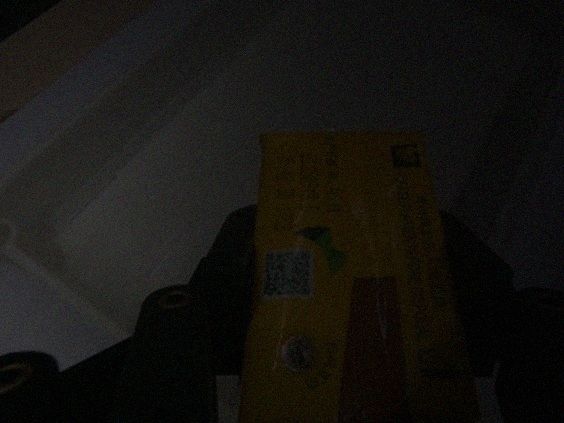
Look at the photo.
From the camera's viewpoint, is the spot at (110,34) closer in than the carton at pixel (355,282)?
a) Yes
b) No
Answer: b
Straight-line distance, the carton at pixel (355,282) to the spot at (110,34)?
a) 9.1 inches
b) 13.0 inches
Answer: b
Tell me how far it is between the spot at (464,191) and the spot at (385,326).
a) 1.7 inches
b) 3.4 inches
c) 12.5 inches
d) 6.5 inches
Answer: d
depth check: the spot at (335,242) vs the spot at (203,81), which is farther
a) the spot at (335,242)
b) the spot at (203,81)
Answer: b
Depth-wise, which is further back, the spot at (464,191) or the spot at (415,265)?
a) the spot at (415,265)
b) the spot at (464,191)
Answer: b
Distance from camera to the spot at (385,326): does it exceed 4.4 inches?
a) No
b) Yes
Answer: a
